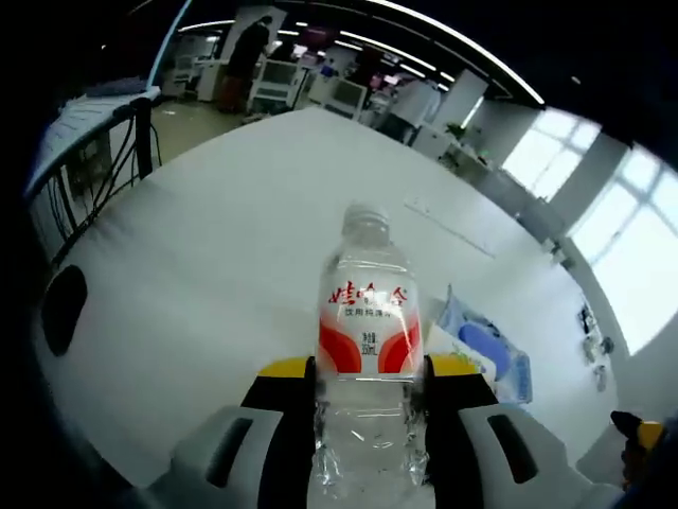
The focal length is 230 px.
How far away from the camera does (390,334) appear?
91 millimetres

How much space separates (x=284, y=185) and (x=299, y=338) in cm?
25.3

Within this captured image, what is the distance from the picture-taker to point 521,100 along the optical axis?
118.57 inches

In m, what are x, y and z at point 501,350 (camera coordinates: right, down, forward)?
(0.218, 0.138, 0.279)

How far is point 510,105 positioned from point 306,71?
452.1 cm

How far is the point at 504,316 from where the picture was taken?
364 millimetres

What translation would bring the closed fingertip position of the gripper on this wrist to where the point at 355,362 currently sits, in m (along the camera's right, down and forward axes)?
(0.000, -0.010, -0.040)

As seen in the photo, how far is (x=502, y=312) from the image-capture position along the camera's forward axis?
37.0 centimetres

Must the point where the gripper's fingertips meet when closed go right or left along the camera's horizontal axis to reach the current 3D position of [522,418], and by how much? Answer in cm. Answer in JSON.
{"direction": "right", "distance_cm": 5.7}

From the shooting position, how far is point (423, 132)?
2.563 meters

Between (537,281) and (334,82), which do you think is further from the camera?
(334,82)

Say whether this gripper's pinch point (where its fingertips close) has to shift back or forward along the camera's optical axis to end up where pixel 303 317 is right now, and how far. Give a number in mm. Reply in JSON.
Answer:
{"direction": "forward", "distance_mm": 86}

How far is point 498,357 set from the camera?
26.6cm

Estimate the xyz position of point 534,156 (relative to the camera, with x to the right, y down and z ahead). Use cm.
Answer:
(296.4, -178.7, 267.6)

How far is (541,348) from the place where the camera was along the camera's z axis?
0.357 meters

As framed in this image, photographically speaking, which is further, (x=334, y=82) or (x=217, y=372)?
(x=334, y=82)

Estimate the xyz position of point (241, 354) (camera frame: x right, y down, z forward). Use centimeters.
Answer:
(-10.2, 7.9, 15.9)

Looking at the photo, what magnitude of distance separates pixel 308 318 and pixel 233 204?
18.9 centimetres

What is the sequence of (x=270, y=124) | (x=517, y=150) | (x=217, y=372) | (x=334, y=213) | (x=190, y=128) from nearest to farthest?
(x=217, y=372) < (x=334, y=213) < (x=270, y=124) < (x=190, y=128) < (x=517, y=150)

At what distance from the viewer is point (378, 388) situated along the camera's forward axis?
80 mm

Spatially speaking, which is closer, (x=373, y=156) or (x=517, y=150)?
(x=373, y=156)

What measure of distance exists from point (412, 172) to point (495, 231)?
0.349 metres

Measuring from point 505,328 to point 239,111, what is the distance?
3762mm

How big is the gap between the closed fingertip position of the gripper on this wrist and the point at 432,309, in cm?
19.8

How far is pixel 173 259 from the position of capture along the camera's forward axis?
0.579ft

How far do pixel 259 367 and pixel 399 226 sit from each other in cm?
32.2

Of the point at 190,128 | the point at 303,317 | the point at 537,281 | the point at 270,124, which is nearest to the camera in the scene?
the point at 303,317
